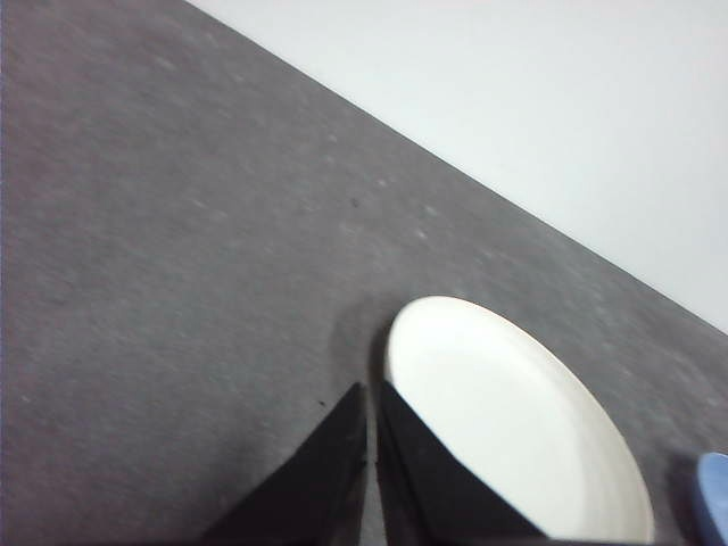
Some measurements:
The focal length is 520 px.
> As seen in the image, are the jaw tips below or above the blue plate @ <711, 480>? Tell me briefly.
The jaw tips appear above the blue plate @ <711, 480> in the image.
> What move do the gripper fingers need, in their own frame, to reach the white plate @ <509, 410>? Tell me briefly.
Shift 97mm right, 151mm down and 209mm forward.
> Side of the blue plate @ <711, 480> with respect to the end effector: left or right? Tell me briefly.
Right.
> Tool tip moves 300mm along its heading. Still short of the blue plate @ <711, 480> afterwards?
no
